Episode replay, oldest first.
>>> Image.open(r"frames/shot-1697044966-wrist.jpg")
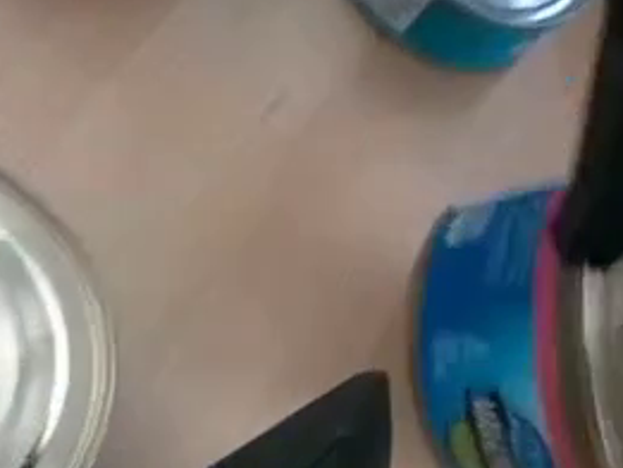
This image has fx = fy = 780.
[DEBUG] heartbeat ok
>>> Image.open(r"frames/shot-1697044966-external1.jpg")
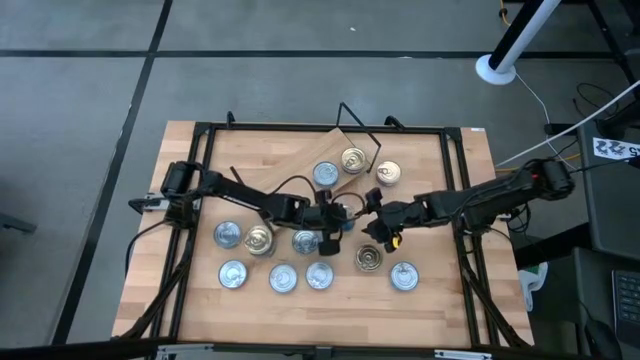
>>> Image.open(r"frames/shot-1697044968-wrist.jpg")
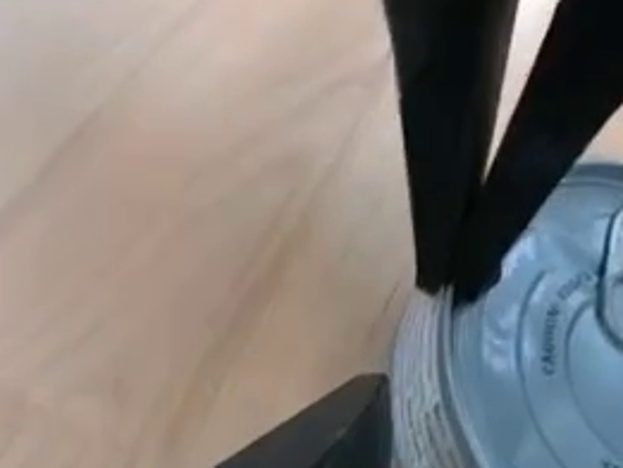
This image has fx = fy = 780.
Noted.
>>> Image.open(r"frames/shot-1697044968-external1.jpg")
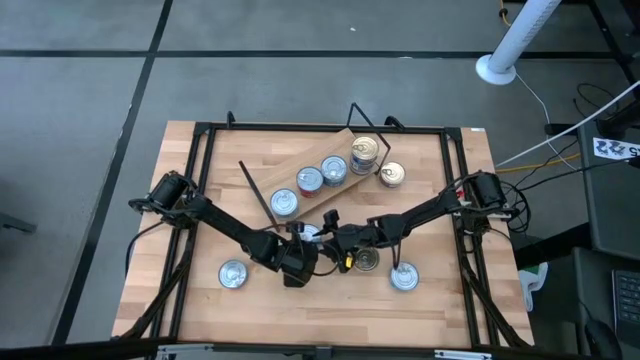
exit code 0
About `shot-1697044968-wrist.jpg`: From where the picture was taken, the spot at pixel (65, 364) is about 5.5 inches away.
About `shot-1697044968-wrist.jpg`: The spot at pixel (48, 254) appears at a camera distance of 5.8 inches.
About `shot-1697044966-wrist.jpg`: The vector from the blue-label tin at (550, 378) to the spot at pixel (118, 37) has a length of 5.6 inches.
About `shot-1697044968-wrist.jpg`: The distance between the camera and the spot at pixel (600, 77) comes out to 3.8 inches.
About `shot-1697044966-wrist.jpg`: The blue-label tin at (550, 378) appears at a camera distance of 5.7 inches.
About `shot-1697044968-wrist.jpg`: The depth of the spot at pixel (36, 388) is 5.3 inches.
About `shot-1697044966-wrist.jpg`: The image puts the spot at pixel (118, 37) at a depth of 8.6 inches.
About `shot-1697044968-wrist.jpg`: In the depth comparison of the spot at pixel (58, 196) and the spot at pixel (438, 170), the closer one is the spot at pixel (438, 170).
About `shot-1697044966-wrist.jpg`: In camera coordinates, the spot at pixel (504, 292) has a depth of 6.1 inches.
